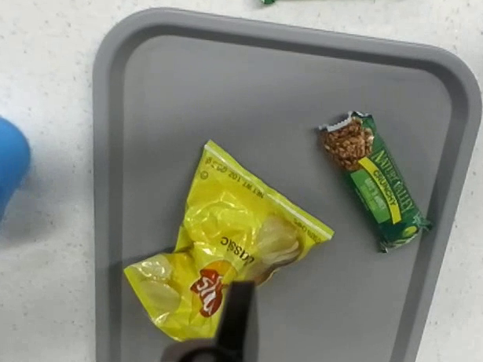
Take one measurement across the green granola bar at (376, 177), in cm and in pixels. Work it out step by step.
Real span ~ 3.9 cm
Edges: (354, 190), (396, 167)
Apparent span = sqrt((396 - 354)**2 + (190 - 167)**2) = 48 px
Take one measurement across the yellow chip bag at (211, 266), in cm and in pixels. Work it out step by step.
Real span ~ 14.7 cm
Edges: (164, 331), (271, 187)
Apparent span = sqrt((271 - 164)**2 + (331 - 187)**2) = 179 px
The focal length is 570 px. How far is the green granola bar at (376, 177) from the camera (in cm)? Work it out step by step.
Depth = focal length * real span / apparent span = 570 * 3.9 / 48 = 46.3 cm
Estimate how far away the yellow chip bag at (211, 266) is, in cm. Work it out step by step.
Depth = focal length * real span / apparent span = 570 * 14.7 / 179 = 46.8 cm
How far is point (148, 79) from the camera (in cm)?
44.4
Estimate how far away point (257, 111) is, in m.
0.463
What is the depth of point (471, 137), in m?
0.473
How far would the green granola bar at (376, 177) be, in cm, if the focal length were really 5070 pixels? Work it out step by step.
Depth = focal length * real span / apparent span = 5070 * 3.9 / 48 = 411.9 cm
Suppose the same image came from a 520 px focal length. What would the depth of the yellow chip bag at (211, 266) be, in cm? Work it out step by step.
Depth = focal length * real span / apparent span = 520 * 14.7 / 179 = 42.7 cm
